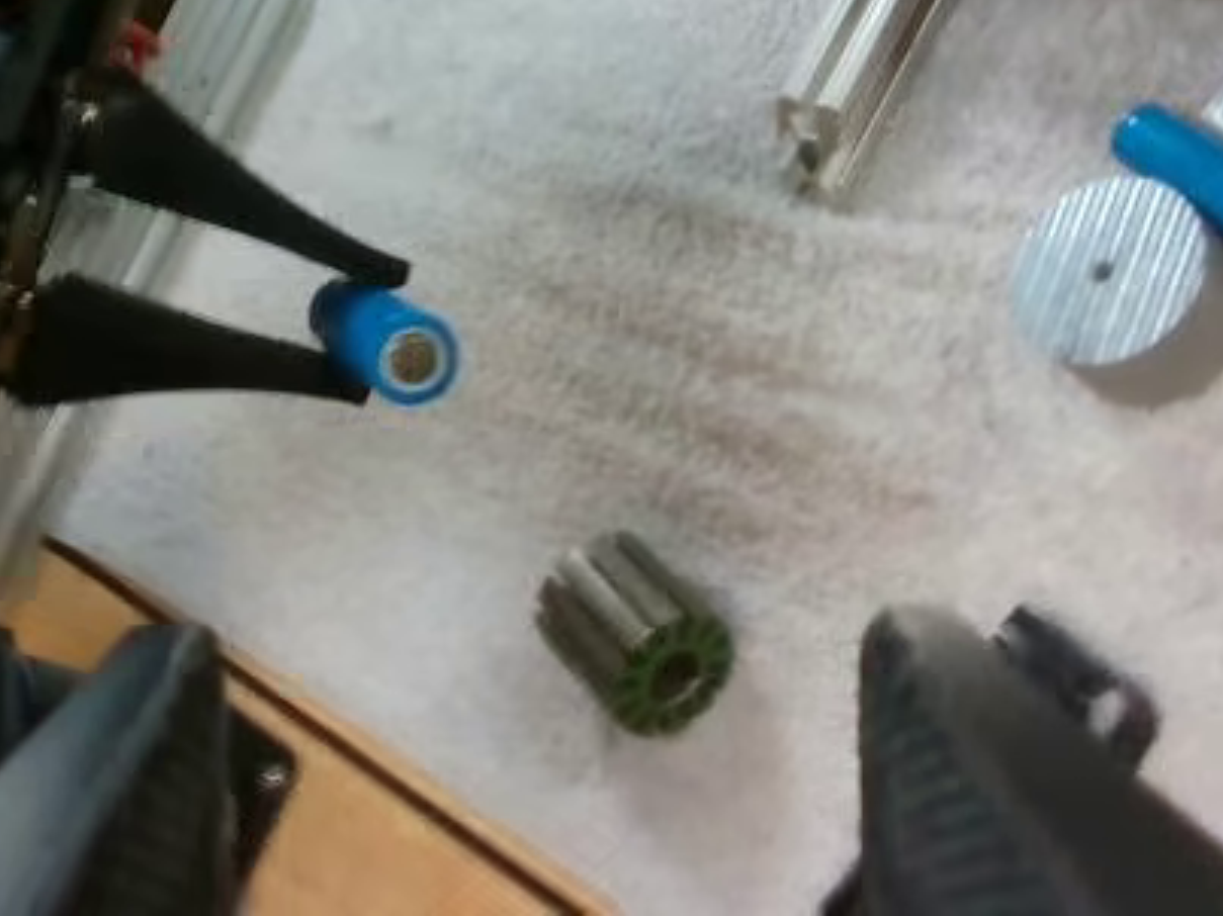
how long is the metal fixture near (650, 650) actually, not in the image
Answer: About 55 millimeters.
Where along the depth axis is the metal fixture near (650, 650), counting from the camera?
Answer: Somewhere near 486 millimeters.
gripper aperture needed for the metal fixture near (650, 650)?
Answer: Roughly 38 millimeters.
